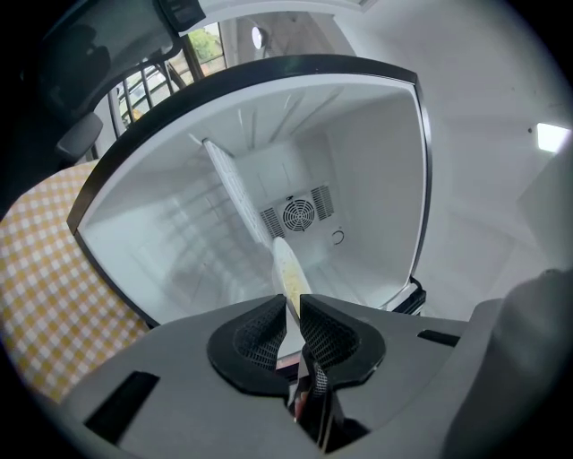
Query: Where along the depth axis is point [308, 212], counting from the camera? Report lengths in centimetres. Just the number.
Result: 33.2
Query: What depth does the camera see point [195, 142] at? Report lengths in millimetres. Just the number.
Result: 89
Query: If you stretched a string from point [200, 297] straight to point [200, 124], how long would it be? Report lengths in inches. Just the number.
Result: 10.9
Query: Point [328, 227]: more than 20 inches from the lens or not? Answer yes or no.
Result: no
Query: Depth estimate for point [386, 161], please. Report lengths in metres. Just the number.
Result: 0.175
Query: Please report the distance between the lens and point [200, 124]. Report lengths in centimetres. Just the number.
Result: 7.0
